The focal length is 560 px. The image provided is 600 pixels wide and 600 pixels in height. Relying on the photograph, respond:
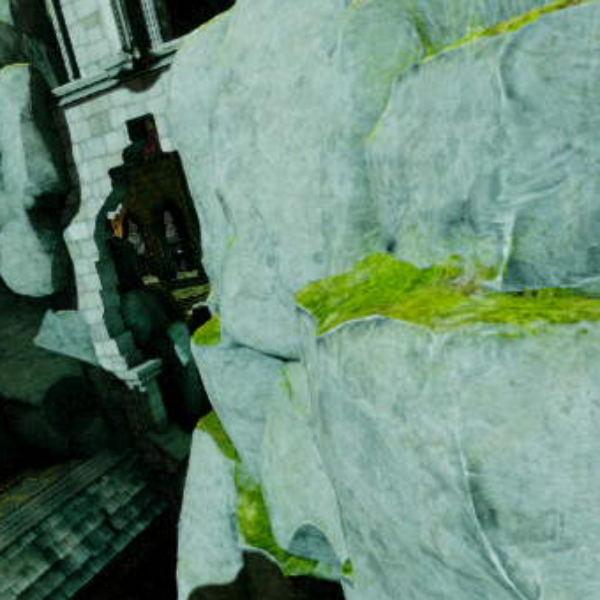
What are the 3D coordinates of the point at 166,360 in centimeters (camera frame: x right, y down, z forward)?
(-360, 166, 1511)

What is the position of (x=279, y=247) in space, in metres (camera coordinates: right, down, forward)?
(-0.16, -0.40, 4.47)

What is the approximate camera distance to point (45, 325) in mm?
13804

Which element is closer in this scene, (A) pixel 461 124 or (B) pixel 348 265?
(A) pixel 461 124

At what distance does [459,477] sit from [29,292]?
13.1m

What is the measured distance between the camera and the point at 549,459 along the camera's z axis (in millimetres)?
2072

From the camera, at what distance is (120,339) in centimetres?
1378

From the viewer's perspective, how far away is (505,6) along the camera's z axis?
345cm

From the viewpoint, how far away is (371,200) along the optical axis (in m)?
3.77

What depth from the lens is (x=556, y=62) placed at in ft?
7.46

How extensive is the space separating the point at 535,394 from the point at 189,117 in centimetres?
444

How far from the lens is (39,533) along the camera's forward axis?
12.1 m

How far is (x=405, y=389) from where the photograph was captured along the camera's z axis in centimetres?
234

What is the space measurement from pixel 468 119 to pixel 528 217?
54 centimetres

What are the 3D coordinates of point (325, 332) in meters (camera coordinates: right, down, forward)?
(0.13, 0.17, 2.84)

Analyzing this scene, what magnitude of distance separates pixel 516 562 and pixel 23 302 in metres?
13.8

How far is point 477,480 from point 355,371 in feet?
2.44

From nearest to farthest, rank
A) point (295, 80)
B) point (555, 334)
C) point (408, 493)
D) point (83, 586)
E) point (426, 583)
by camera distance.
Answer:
1. point (555, 334)
2. point (408, 493)
3. point (426, 583)
4. point (295, 80)
5. point (83, 586)

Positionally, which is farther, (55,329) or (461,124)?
(55,329)

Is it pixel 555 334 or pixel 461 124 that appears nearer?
pixel 555 334

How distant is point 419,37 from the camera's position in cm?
364

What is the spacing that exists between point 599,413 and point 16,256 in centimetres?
1339

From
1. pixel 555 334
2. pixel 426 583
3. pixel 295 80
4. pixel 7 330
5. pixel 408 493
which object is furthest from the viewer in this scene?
pixel 7 330
